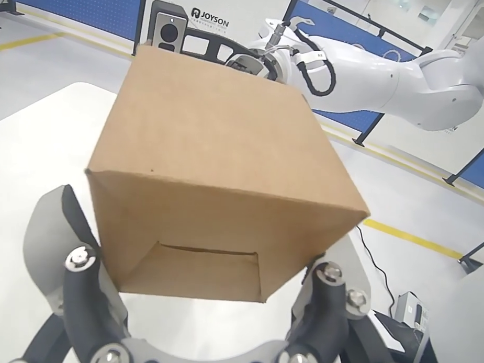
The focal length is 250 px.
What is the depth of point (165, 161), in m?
0.07
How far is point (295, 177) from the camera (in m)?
0.08
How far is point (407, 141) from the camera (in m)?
3.10
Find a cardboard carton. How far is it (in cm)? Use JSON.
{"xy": [218, 184], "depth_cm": 6.9}
